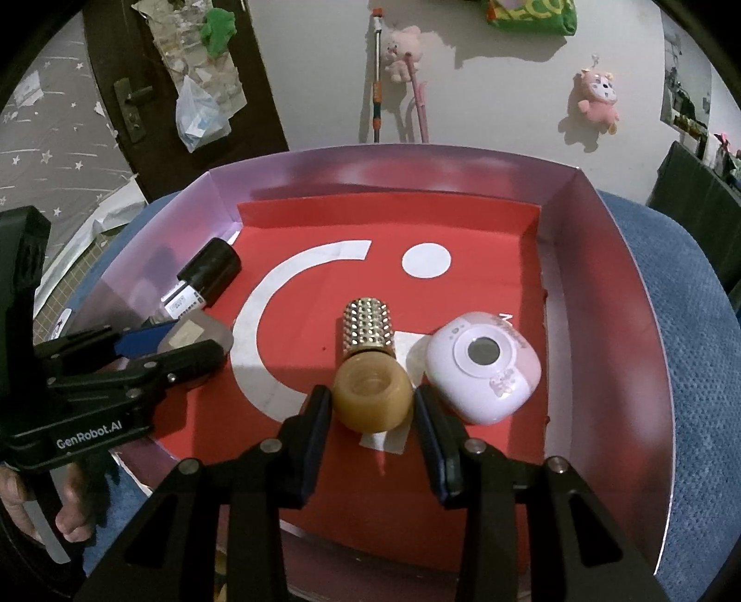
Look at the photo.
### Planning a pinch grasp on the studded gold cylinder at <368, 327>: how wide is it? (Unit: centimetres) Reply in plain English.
In reality, the studded gold cylinder at <368, 327> is 2.4 cm wide.

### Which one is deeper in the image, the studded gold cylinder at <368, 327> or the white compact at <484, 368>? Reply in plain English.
Of the pair the white compact at <484, 368> and the studded gold cylinder at <368, 327>, the one farther out is the studded gold cylinder.

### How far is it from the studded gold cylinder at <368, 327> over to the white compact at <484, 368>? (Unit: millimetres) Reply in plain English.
The 3D distance between the studded gold cylinder at <368, 327> and the white compact at <484, 368> comes to 56 mm.

